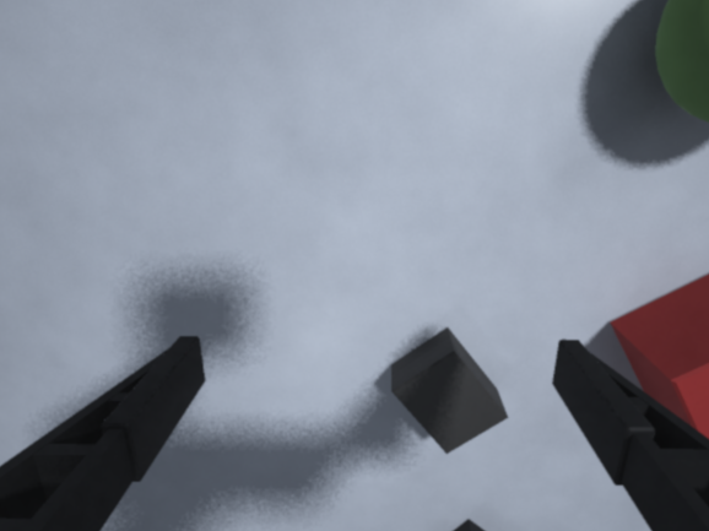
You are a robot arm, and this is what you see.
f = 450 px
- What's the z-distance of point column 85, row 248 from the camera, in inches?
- 8.9 in
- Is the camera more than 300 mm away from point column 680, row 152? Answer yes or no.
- no
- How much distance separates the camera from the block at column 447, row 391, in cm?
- 20.7 cm
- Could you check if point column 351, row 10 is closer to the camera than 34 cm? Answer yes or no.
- yes
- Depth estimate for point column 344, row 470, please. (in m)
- 0.258 m
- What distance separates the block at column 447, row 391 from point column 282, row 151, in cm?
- 13.3 cm
